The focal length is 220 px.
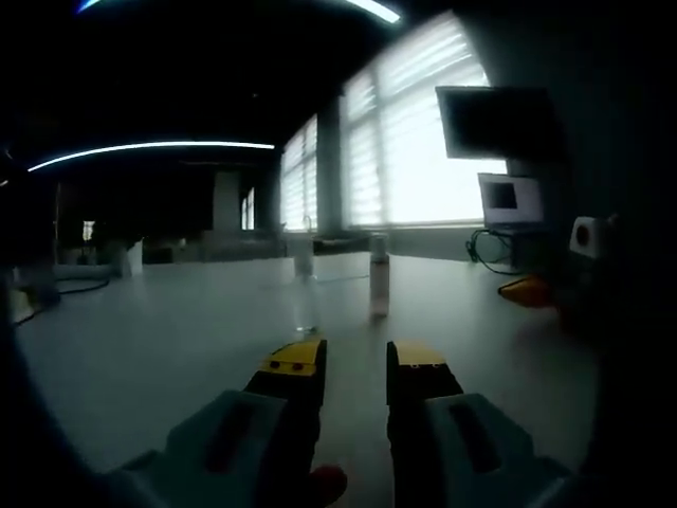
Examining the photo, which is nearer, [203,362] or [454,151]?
[203,362]

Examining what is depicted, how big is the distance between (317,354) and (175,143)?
412.7cm

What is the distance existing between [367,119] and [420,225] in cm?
127.5

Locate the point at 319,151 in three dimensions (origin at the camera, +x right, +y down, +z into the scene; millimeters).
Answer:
(-335, -1276, 2841)

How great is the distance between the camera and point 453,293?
0.409m

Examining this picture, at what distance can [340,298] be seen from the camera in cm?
41.7

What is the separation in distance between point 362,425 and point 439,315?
9.04 inches

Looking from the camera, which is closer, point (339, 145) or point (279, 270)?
point (279, 270)

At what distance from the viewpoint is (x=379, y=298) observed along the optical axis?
31.5 centimetres

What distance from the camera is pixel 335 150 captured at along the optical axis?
2.494 metres

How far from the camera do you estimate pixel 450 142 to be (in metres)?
0.797

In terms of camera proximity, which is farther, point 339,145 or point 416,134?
point 339,145

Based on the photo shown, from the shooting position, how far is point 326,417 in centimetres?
11.9

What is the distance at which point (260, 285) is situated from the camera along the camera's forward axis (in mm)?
535

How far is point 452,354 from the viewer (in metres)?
0.189

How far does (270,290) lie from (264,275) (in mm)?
200

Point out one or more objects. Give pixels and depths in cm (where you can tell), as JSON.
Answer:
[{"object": "small monitor", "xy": [511, 199], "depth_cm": 76.1}, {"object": "wall screen", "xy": [497, 122], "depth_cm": 68.1}, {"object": "clear bottle", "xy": [305, 260]}, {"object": "pump bottle", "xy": [379, 277], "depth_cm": 31.0}]

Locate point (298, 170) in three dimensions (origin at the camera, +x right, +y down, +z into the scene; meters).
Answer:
(-0.763, -1.252, 3.539)
